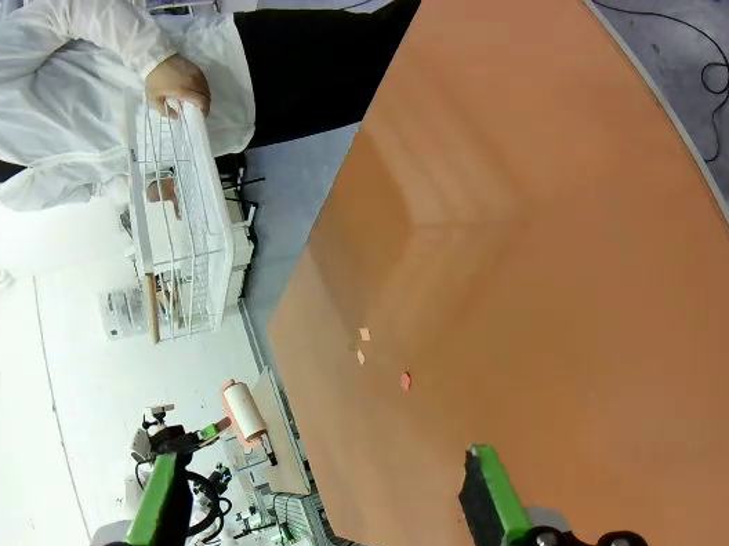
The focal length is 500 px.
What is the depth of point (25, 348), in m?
4.396
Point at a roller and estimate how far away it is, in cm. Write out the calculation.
Position in the image: (239, 406)
Endpoints: (228, 381), (257, 445)
Size in the image = sqrt((257 - 228)^2 + (445 - 381)^2) = 70 px
Actual size ≈ 13.7 cm
Distance = focal length * actual size / size in the image = 500 * 13.7 / 70 = 97.9 cm
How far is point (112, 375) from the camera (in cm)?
473.4
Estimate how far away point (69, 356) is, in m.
4.590
